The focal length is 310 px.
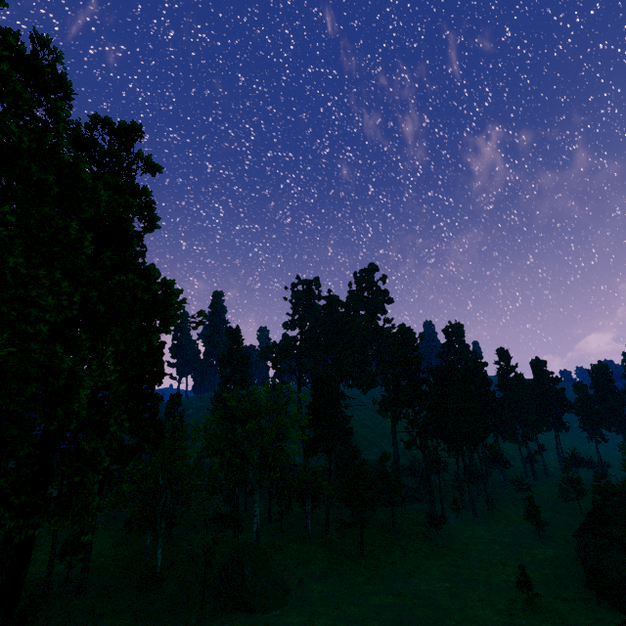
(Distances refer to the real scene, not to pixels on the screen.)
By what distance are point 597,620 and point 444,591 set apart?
13320 millimetres

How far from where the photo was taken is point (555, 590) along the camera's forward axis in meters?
34.6

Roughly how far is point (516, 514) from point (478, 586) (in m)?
34.1

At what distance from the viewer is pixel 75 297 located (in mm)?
11023

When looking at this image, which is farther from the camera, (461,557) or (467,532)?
(467,532)

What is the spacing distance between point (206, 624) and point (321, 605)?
11.6 meters

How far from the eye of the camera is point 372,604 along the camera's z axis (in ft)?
109

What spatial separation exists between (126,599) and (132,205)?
40760 millimetres

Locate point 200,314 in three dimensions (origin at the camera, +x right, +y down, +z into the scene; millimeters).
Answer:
(-6215, 81, 17219)

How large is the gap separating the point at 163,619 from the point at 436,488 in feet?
222

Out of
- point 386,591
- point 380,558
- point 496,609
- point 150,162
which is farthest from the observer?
point 380,558

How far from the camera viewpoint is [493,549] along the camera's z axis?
152ft

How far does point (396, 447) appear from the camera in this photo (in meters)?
75.1

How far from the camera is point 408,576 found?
39250 mm

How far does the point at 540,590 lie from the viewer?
34.6 metres

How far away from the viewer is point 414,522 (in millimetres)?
54500

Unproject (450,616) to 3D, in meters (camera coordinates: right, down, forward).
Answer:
(13.37, 29.55, 30.45)

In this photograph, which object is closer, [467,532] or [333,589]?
[333,589]

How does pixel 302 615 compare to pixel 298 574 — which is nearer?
pixel 302 615

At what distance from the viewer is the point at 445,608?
104 feet

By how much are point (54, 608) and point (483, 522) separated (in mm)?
64775

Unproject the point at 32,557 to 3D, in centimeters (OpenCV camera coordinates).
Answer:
(-3906, 3401, 4362)

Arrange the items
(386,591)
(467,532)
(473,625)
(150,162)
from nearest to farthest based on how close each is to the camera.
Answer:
(150,162) < (473,625) < (386,591) < (467,532)
